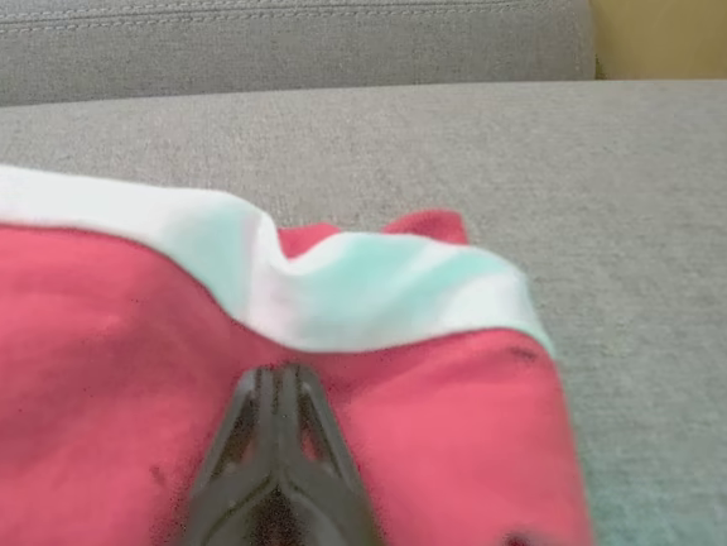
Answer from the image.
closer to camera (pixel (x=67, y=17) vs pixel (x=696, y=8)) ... pixel (x=67, y=17)
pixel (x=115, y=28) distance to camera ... 358 mm
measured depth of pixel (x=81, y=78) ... 364 mm
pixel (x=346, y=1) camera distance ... 379 mm
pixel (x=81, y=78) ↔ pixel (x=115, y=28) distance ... 36 mm
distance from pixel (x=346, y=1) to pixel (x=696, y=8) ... 220 mm
